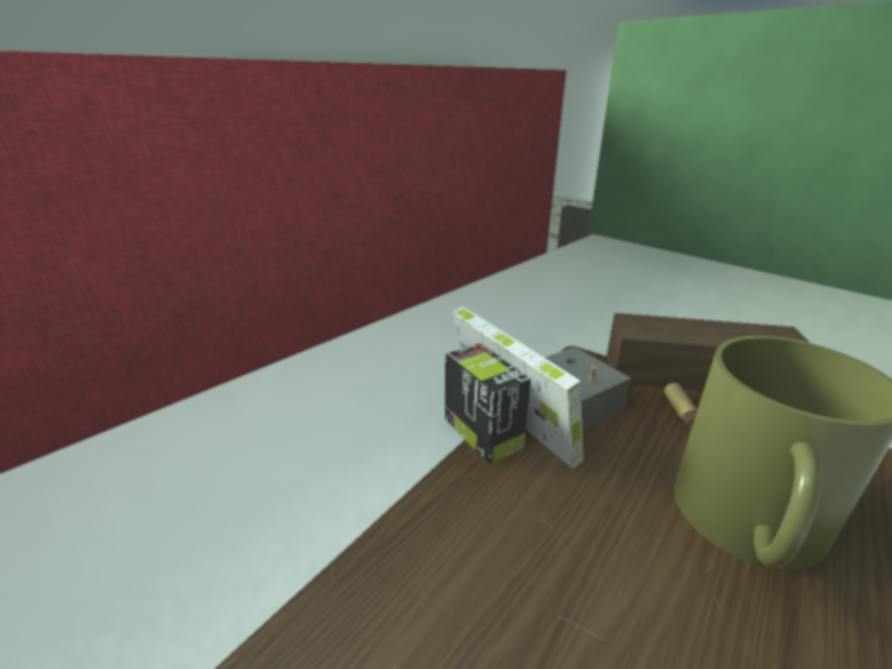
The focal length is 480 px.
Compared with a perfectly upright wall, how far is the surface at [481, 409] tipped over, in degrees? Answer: 0 degrees
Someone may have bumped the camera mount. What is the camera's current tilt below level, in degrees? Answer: 28 degrees
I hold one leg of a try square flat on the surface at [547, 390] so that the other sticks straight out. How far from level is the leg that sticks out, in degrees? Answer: 14 degrees
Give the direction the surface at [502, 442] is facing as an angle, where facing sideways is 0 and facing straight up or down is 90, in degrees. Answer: 0 degrees
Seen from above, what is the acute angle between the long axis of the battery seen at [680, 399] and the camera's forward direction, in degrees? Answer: 2 degrees
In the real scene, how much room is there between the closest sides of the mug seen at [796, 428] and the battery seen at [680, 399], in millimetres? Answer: 33 mm
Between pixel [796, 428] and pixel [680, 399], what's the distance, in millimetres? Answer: 166 mm
